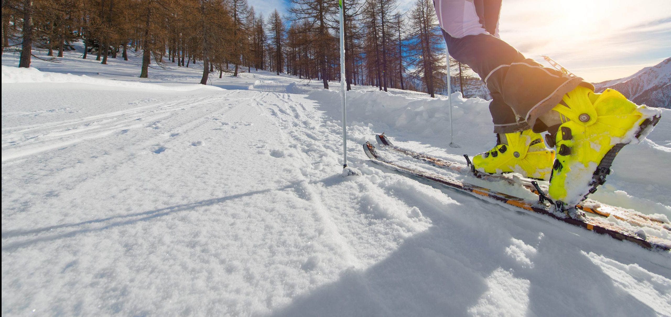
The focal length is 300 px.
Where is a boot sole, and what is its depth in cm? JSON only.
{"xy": [614, 152], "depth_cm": 71.2}
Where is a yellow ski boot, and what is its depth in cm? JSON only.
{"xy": [592, 140], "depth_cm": 72.3}
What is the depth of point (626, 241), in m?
0.684
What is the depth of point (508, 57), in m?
0.817
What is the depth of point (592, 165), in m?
0.721
